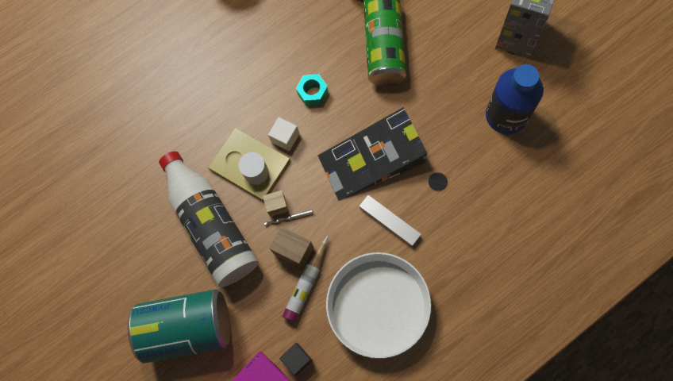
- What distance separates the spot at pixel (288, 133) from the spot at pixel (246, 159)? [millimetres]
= 69
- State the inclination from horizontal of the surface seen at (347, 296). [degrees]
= 0
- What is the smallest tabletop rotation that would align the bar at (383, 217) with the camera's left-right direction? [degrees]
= 39
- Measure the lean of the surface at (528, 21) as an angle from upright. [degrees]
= 0
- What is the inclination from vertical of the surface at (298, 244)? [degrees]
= 90
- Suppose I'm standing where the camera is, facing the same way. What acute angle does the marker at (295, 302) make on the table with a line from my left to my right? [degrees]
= 65
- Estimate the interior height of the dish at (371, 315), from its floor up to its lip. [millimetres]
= 29
